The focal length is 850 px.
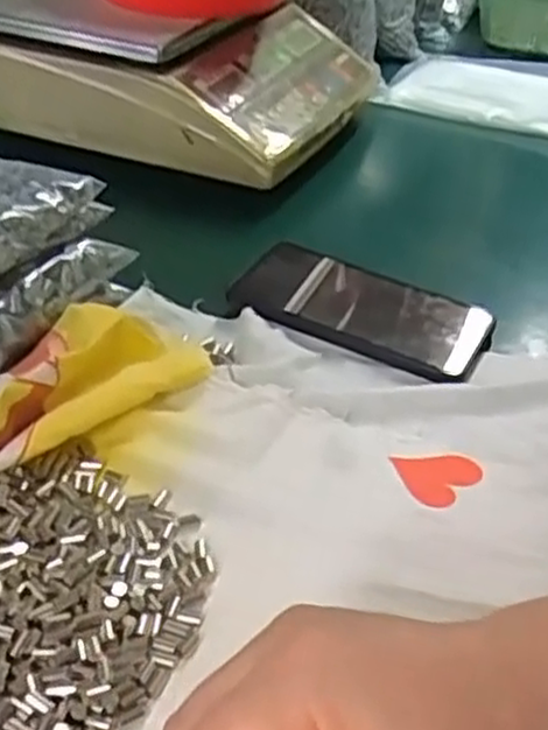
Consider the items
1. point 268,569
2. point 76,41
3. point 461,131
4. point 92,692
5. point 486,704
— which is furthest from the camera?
point 461,131

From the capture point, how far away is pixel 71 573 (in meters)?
0.370

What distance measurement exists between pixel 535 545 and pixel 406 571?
6.8 cm

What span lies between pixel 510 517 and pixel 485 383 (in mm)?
98

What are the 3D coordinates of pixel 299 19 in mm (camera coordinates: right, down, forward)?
(26, -328, 823)

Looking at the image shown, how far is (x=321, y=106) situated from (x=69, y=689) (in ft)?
1.829

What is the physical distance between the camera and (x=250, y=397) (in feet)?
1.565

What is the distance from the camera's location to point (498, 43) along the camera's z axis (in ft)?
3.393

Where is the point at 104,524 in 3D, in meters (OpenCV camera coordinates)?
(-0.078, 0.075, 0.399)

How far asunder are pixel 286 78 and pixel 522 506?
475 millimetres

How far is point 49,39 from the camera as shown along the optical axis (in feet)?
2.218

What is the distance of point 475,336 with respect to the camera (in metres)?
0.526

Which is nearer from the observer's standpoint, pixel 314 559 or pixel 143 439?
pixel 314 559

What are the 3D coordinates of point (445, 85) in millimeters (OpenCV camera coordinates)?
(182, -293, 892)

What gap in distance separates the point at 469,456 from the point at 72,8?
1.721 feet

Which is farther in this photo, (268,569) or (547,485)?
(547,485)

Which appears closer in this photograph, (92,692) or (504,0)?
(92,692)

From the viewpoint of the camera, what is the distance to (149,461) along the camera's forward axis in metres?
0.437

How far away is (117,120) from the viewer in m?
0.693

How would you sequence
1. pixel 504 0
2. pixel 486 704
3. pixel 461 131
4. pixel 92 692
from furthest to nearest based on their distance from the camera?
pixel 504 0 → pixel 461 131 → pixel 92 692 → pixel 486 704

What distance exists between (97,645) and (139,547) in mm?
55

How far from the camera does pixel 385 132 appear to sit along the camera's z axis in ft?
2.799

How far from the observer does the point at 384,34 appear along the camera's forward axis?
3.180 feet
